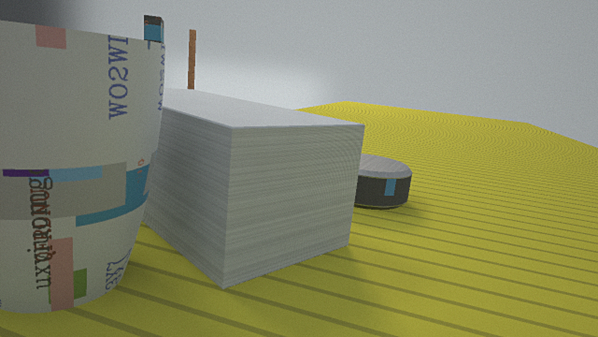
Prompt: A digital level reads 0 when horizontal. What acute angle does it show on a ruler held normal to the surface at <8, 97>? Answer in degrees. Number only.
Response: 3

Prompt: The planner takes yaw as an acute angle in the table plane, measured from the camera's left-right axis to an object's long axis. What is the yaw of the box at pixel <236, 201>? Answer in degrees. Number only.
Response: 47

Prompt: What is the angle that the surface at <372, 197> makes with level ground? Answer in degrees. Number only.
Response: 90

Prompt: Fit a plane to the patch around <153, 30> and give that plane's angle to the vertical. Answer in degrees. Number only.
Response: 0

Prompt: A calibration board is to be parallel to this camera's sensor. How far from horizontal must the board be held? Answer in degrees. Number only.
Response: 76

